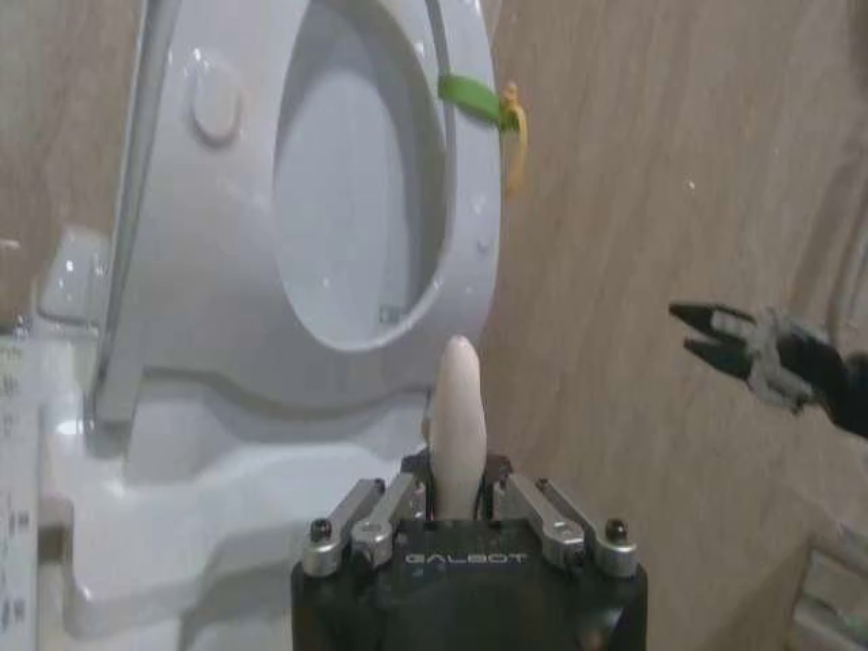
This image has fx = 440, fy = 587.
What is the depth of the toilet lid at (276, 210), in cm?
41.9
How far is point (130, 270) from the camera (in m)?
0.297
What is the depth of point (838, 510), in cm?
52.2
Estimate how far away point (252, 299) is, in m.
0.352
